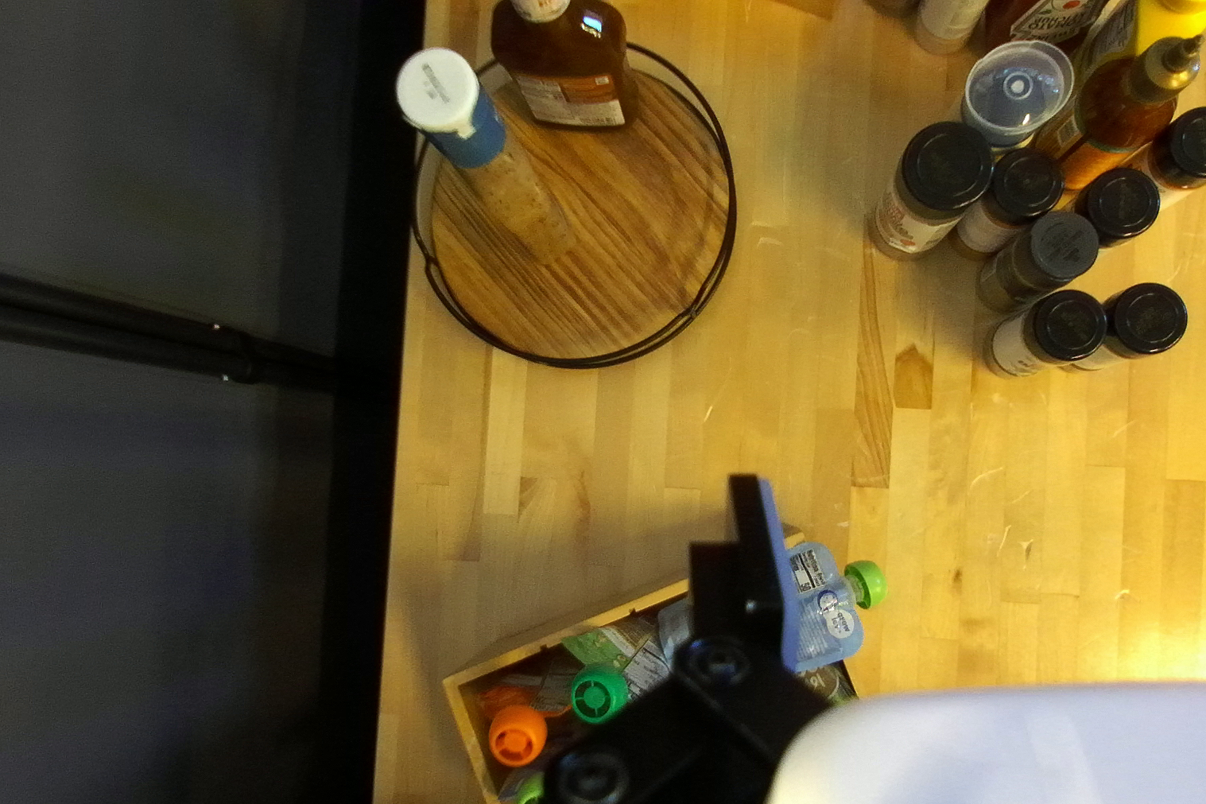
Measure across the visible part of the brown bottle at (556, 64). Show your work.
Real size: about 8.0 cm
Edge pixels: (501, 64), (627, 64)
Size in pixels = 627 - 501 = 126 px
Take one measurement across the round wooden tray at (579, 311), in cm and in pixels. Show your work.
Real size: about 18.4 cm
Edge pixels: (553, 130), (622, 362)
Size in pixels = sqrt((622 - 553)^2 + (362 - 130)^2) = 242 px
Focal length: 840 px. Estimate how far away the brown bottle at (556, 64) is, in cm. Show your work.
Depth = focal length * real size / size in pixels = 840 * 8.0 / 126 = 53.3 cm
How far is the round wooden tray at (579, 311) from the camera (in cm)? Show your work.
Depth = focal length * real size / size in pixels = 840 * 18.4 / 242 = 63.9 cm
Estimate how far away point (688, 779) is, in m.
0.10
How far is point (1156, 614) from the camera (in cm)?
60.7
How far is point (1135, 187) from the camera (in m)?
0.51
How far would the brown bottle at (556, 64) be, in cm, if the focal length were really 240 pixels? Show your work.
Depth = focal length * real size / size in pixels = 240 * 8.0 / 126 = 15.2 cm
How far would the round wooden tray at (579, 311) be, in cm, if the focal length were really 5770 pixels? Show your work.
Depth = focal length * real size / size in pixels = 5770 * 18.4 / 242 = 438.7 cm
